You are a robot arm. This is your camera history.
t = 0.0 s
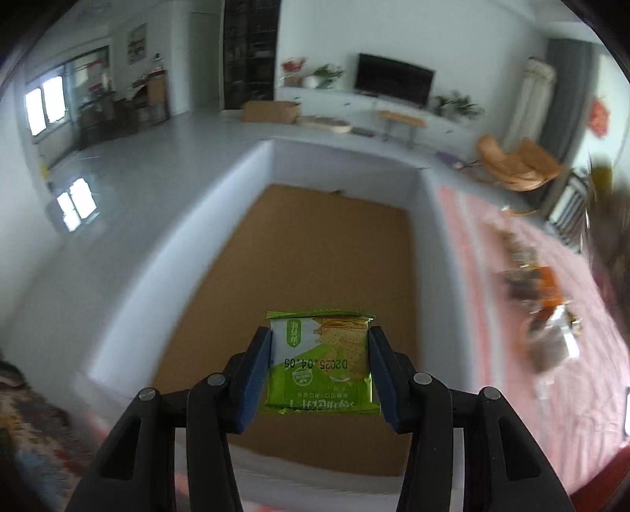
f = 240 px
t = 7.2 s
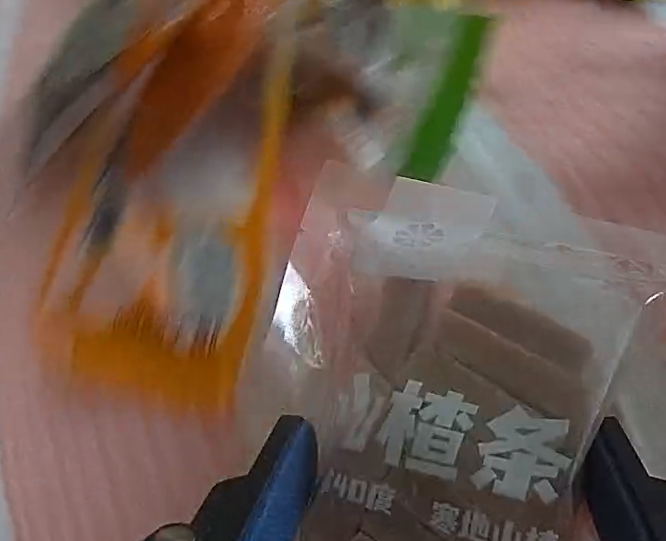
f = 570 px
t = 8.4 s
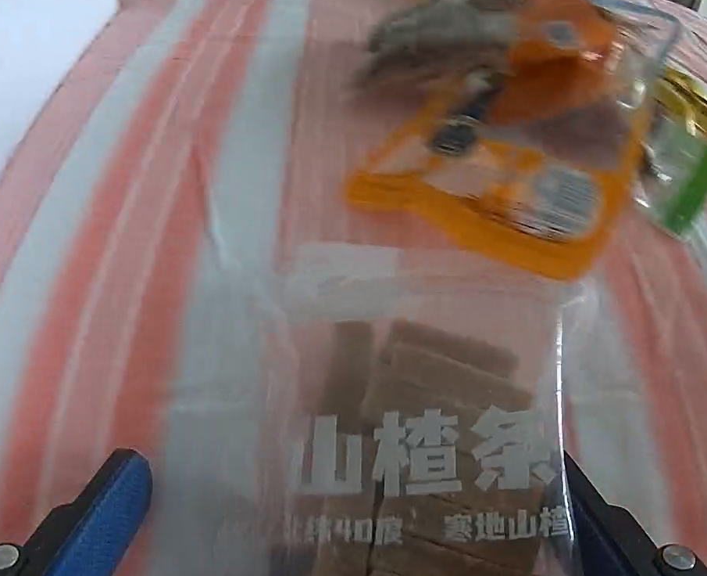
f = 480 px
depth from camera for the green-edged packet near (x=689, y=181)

16.1 centimetres

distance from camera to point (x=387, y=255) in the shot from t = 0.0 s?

36.4 centimetres

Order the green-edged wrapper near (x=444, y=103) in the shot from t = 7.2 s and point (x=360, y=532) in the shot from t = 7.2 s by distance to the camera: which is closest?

point (x=360, y=532) in the shot from t = 7.2 s

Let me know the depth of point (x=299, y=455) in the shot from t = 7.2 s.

10.1 centimetres

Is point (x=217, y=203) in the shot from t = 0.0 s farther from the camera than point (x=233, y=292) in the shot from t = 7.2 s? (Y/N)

Y

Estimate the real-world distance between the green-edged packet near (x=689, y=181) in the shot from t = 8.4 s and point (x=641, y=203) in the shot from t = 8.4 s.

2.5 centimetres

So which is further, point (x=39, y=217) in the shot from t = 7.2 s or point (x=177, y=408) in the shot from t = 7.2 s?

point (x=39, y=217) in the shot from t = 7.2 s

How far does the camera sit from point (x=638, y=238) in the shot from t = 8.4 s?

16.2 centimetres

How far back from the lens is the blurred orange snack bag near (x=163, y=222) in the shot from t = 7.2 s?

16.3 centimetres

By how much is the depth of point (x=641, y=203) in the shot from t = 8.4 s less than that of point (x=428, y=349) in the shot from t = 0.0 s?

7.3 centimetres

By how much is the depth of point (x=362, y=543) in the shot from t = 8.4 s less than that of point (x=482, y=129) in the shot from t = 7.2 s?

8.3 centimetres

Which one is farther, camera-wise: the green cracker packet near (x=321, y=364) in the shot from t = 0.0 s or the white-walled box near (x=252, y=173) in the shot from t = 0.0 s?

the white-walled box

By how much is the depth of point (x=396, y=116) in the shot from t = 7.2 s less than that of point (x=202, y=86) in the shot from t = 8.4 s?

5.4 centimetres

